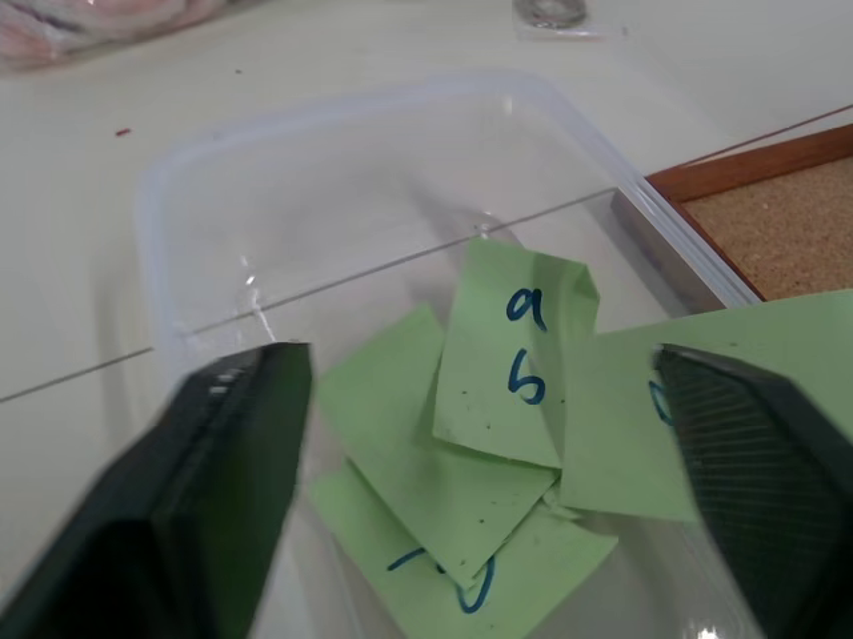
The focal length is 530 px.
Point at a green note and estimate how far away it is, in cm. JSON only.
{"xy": [525, 302], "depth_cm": 19.0}
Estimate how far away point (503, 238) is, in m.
0.223
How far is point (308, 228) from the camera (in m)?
0.231
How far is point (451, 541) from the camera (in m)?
0.147
